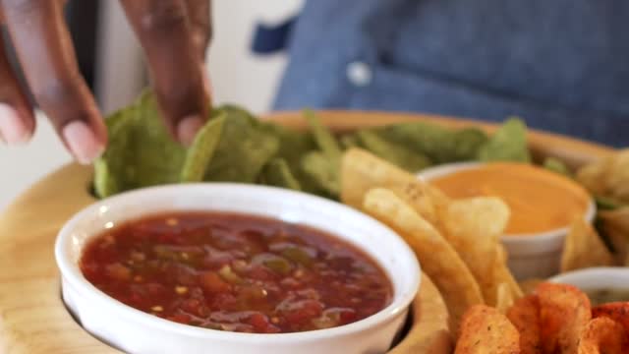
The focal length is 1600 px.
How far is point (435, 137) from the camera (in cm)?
78.6
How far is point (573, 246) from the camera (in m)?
0.678
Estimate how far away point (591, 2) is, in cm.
97.9
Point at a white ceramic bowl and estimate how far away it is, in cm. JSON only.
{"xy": [523, 245], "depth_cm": 69.9}
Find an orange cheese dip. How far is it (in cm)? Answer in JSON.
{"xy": [521, 194], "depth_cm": 73.8}
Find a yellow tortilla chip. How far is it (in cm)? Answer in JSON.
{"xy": [428, 250], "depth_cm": 62.8}
